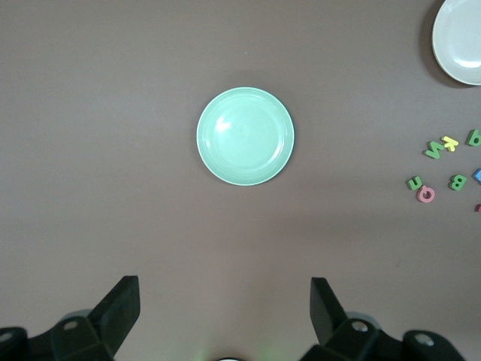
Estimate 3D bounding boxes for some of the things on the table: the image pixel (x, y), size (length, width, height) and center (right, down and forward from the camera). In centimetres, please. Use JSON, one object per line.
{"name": "mint green plate", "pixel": [246, 136], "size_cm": [19.7, 19.5, 1.9], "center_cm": [1.0, -9.0, 61.5]}

